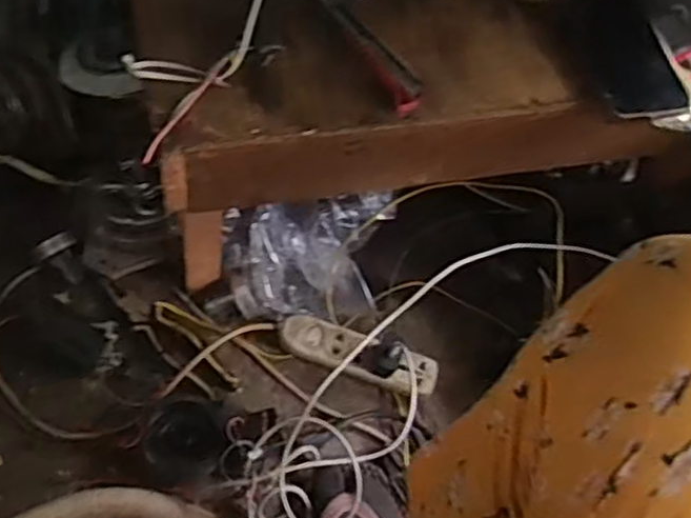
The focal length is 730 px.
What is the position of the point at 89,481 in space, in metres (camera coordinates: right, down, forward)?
(-0.260, 0.223, 0.730)

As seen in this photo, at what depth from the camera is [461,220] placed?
865 mm

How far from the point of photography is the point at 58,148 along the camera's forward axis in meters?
0.859

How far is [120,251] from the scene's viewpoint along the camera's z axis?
81.5cm

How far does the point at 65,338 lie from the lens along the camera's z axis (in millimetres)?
764

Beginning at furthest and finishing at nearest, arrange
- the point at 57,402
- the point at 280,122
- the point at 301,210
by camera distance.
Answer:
the point at 301,210
the point at 57,402
the point at 280,122

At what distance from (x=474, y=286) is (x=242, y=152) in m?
0.390

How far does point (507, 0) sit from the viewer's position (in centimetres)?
72.8

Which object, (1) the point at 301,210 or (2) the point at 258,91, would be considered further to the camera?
(1) the point at 301,210

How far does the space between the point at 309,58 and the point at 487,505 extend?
0.389 m

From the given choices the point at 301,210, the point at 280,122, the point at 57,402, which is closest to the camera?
the point at 280,122

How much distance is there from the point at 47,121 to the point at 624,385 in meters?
0.704

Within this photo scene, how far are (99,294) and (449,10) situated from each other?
499 mm

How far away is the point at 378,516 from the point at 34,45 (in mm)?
665

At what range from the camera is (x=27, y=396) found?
763 mm

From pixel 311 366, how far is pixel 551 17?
1.473 ft

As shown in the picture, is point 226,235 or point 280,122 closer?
point 280,122

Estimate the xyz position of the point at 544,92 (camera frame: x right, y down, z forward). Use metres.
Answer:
(0.171, -0.148, 0.651)

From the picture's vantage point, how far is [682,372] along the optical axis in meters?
0.407

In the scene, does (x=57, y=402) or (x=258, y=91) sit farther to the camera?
(x=57, y=402)

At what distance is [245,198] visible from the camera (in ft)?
2.180

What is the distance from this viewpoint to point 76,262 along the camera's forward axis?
32.73 inches

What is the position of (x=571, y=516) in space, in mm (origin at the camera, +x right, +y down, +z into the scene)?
(120, 138, 425)
